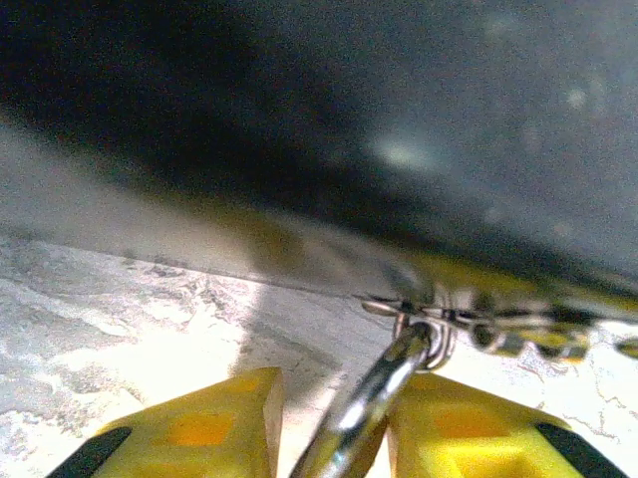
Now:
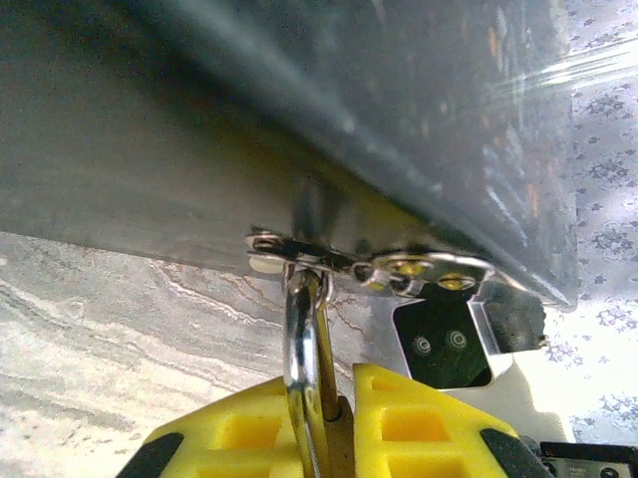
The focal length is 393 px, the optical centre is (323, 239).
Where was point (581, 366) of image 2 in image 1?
out of view
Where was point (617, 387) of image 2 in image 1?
out of view
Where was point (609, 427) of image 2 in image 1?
out of view
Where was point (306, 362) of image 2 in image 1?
moved
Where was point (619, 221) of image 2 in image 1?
out of view
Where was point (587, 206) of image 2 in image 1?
out of view
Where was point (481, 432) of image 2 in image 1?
on the gripper
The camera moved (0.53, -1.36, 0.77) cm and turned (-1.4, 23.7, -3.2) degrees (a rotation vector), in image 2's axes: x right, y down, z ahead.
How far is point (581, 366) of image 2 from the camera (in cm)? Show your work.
Same point in image 1: out of view, so can't triangulate
Depth ≈ 55.5 cm
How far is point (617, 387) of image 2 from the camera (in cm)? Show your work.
Same point in image 1: out of view, so can't triangulate
Depth ≈ 52.6 cm
